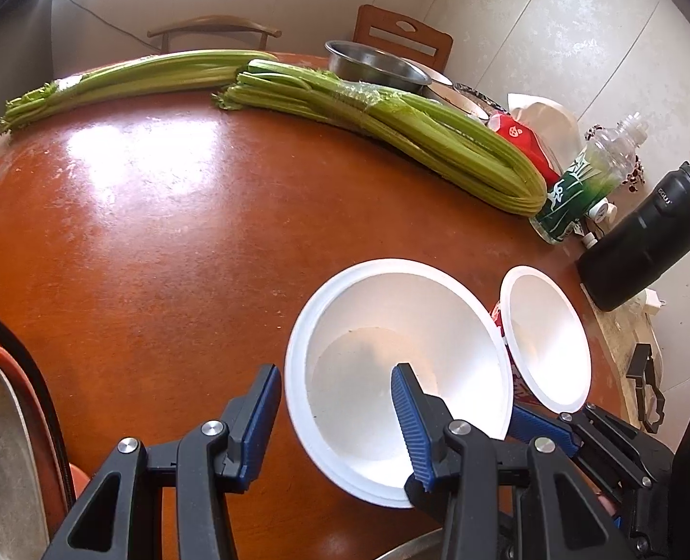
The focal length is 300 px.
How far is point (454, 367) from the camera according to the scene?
0.149 meters

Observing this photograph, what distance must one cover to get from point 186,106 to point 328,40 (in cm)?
102.5

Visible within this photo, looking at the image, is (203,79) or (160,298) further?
(203,79)

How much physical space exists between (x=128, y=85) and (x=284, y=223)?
29.8 cm

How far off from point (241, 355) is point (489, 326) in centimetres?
13.1

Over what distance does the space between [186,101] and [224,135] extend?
9.7 centimetres

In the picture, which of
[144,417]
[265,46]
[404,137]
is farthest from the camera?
[265,46]

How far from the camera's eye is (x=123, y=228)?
0.160 meters

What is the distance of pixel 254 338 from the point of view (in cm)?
15.5

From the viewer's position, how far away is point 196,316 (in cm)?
14.9

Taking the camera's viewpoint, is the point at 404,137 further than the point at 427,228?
Yes

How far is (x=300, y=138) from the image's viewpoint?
26.9 cm

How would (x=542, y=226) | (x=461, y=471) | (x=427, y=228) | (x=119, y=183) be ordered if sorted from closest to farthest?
(x=461, y=471) → (x=119, y=183) → (x=427, y=228) → (x=542, y=226)

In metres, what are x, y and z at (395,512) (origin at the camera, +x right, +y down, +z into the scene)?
(0.029, 0.126, 0.124)

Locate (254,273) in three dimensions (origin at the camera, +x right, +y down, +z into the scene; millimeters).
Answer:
(-56, -4, 176)

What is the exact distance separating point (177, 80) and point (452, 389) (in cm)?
41.1

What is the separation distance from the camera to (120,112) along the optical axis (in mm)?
223

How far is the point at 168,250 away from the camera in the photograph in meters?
0.164

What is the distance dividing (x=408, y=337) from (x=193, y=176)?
198 millimetres

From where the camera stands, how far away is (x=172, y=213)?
0.179 meters

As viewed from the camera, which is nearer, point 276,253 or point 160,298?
point 160,298

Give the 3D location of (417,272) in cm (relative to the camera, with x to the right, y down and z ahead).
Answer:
(3.6, -0.4, 14.4)

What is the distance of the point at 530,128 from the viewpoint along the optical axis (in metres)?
0.323
